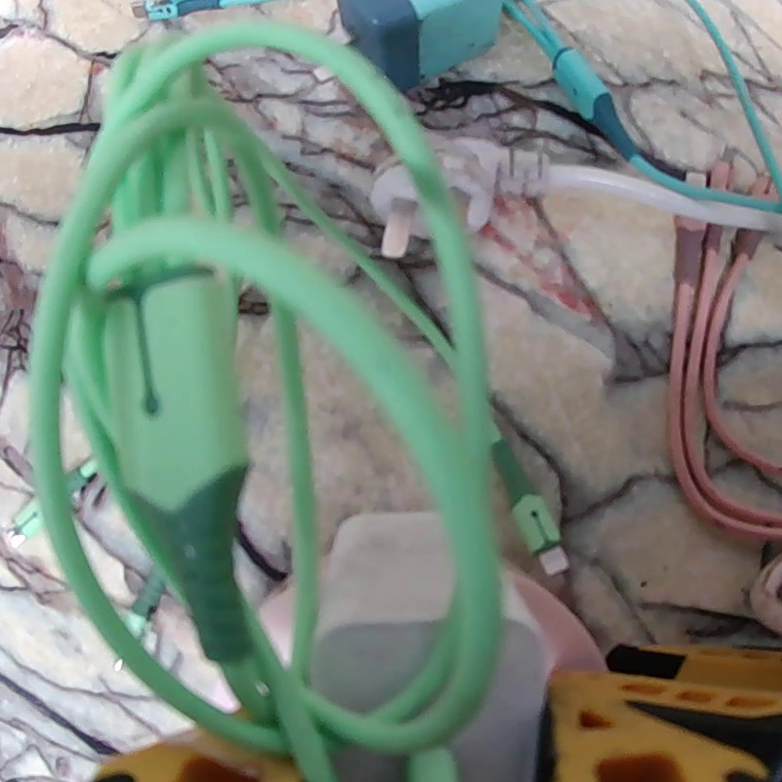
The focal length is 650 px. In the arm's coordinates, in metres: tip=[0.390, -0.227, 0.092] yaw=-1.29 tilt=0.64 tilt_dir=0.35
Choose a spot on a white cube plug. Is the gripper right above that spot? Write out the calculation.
White cube plug: pixel (416, 620)
Where the gripper would land: (397, 699)
Offset right in the picture: about 0.003 m
Offset up in the picture: about 0.016 m
Picture right, in the arm's axes = (cos(yaw), sin(yaw)) = (cos(-1.29), sin(-1.29)) = (0.277, -0.961)
Picture up, in the arm's axes = (-sin(yaw), cos(yaw)) = (0.961, 0.277)
Move = offset right * picture right + offset up * picture up = 0.003 * (0.277, -0.961) + 0.016 * (0.961, 0.277) = (0.016, 0.002) m
New position = tip + move = (0.390, -0.227) + (0.016, 0.002) = (0.406, -0.225) m
Length of the move = sqrt(0.016^2 + 0.002^2) = 0.016 m
Lined up (within 0.02 m)? 0.016 < 0.02, so yes
